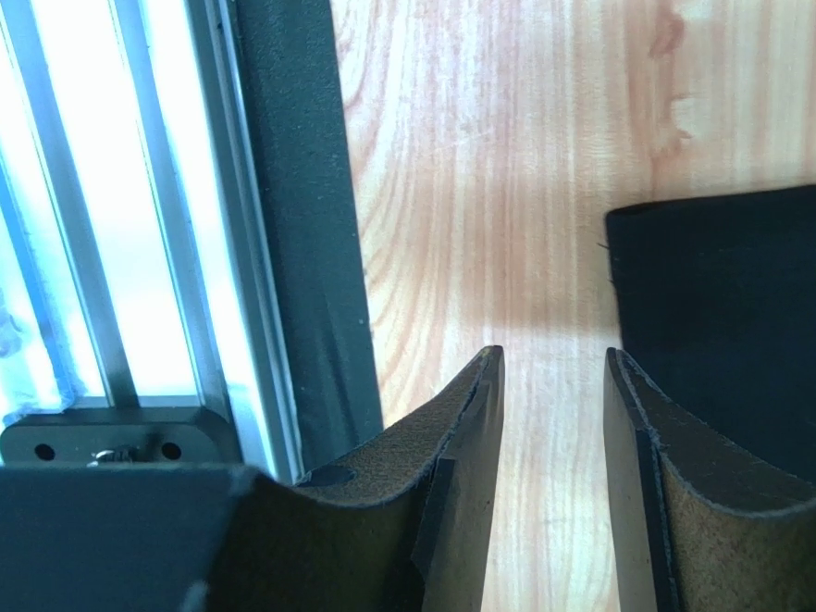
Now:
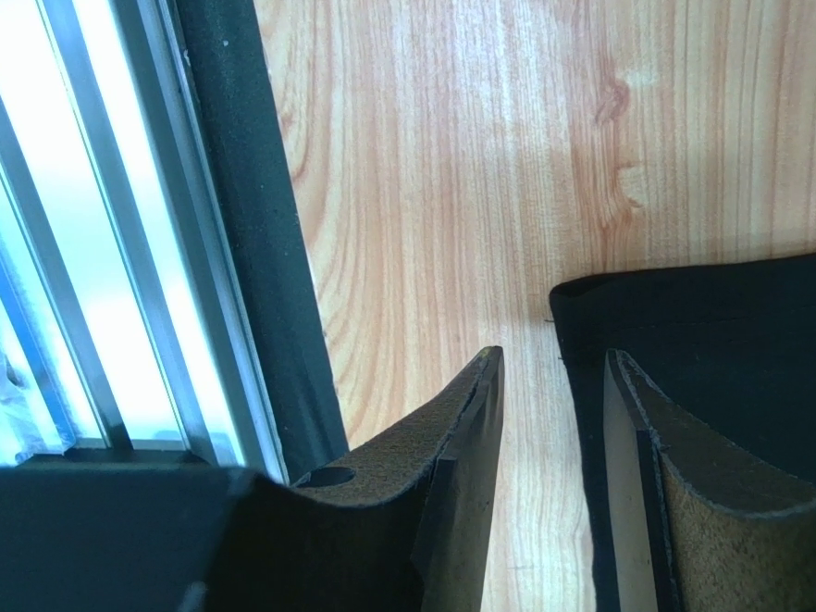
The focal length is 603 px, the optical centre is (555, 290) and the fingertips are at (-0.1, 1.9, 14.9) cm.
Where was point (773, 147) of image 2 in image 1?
[813, 82]
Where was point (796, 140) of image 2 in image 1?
out of view
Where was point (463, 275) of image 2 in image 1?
[514, 207]
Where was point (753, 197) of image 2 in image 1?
[793, 129]
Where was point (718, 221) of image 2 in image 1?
[761, 151]
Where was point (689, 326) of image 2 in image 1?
[732, 253]
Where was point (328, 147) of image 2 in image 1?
[386, 75]
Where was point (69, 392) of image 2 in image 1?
[74, 344]
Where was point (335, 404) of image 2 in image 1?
[368, 349]
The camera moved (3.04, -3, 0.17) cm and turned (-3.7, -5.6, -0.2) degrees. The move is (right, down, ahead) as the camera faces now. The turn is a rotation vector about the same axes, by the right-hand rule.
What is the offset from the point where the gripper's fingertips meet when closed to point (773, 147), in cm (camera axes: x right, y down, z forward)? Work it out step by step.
Same point in image 1: (813, 82)
Lens distortion: small
Corrected for the turn = (813, 82) rotated by (3.7, 5.6, 0.2) degrees = (895, 27)
Shift in x = 895 − 773 = 122 px
Pixels from centre = 895 − 555 = 340 px
Depth = (focal length × move right − pixels from centre × move ahead) / shift = (603 × 3.04 − 340 × 0.17) / 122 = (1833.12 − 57.8) / 122 = 1775.32 / 122 = 14.6 cm
Right of the camera = (x − centre x) × depth / focal length = (773 − 555) × 14.6 / 603 = 5.3 cm
Down from the camera = (y − centre y) × depth / focal length = (147 − 290) × 14.6 / 603 = -3.5 cm
From the fingertips = (right, down, depth) − fingertips = (5.3, -3.5, 14.6) − (-0.1, 1.9, 14.9) = (5.4, -5.4, -0.3) cm
Between the fingers? no
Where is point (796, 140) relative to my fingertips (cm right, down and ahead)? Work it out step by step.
Same point in image 1: out of view, so can't triangulate
Estimated depth ≈ 14.2 cm
Right of the camera = (x − centre x) × depth / focal length = (796 − 555) × 14.2 / 603 = 5.7 cm
Down from the camera = (y − centre y) × depth / focal length = (140 − 290) × 14.2 / 603 = -3.5 cm
From the fingertips = (right, down, depth) − fingertips = (5.7, -3.5, 14.2) − (-0.1, 1.9, 14.9) = (5.8, -5.4, -0.7) cm
Between the fingers? no
